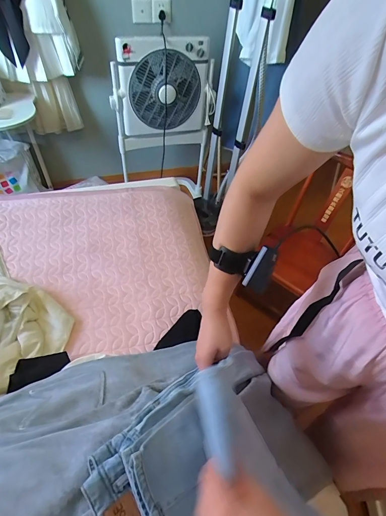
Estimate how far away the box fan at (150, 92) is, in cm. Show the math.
Endpoints: (156, 36), (156, 134)
Physical size ≈ 42.1 cm
Size in the image = 134 - 36 = 98 px
Focal length ≈ 300 px
Depth = focal length · physical size / size in the image = 300 · 42.1 / 98 = 128.9 cm
